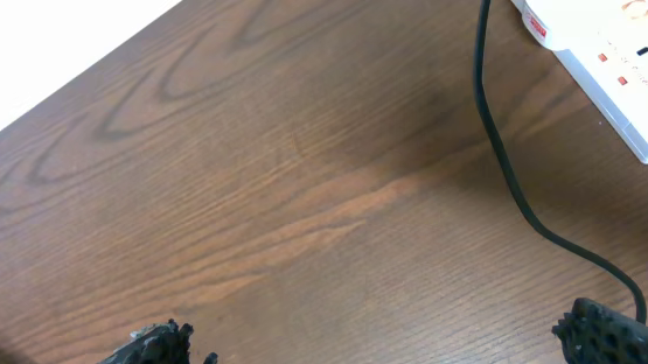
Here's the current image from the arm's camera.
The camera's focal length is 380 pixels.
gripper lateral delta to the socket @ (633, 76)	right: 7.3 in
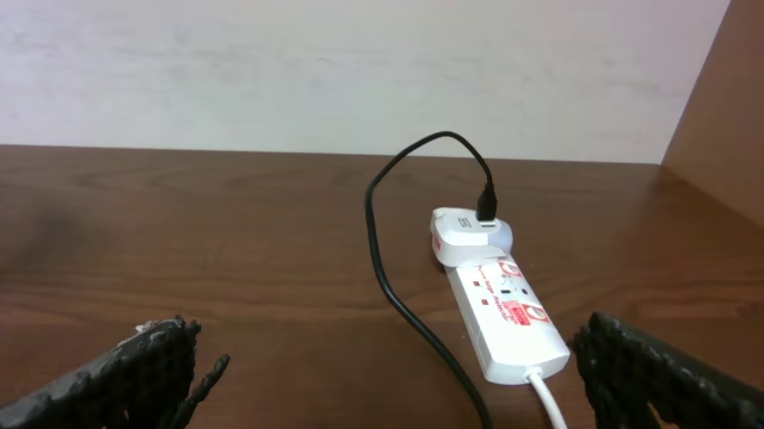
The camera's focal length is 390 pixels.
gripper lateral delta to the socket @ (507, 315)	right: 3.9 in
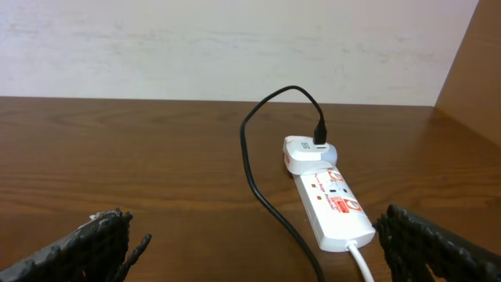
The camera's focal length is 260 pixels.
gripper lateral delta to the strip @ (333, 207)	right: 3.9 in
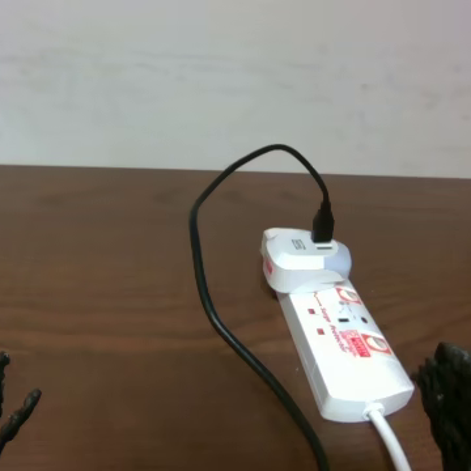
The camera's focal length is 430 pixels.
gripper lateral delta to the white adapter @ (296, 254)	right: 2.9 in
